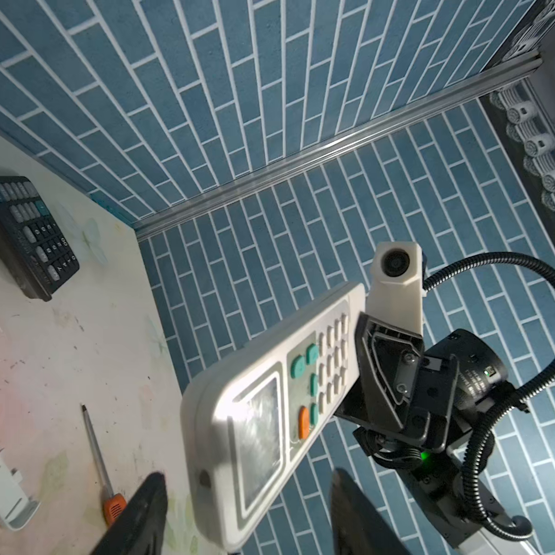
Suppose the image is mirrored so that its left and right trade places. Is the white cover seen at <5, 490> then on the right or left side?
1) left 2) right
2
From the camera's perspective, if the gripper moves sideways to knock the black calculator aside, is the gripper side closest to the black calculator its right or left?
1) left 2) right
1
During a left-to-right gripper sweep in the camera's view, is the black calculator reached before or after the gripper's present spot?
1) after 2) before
2
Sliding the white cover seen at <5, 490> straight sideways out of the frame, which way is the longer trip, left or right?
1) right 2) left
1
